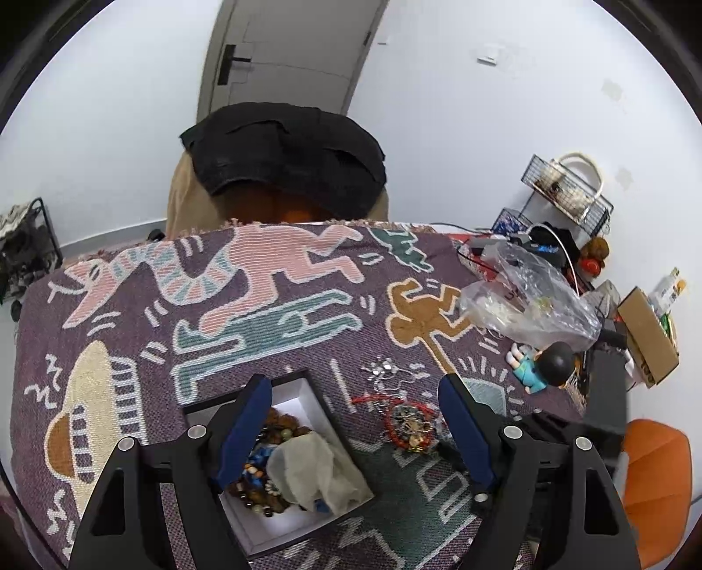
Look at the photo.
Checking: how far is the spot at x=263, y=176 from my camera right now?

Roughly 0.454 metres.

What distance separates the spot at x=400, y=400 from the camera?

Somewhere near 0.271 metres.

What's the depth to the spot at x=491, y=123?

The camera is 0.717 metres from the spot at x=491, y=123.

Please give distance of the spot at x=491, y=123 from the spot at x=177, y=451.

That's roughly 1.106 metres.

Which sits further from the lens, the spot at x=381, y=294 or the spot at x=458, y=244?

The spot at x=458, y=244 sits farther back.

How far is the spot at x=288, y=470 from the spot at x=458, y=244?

It's about 0.538 metres.

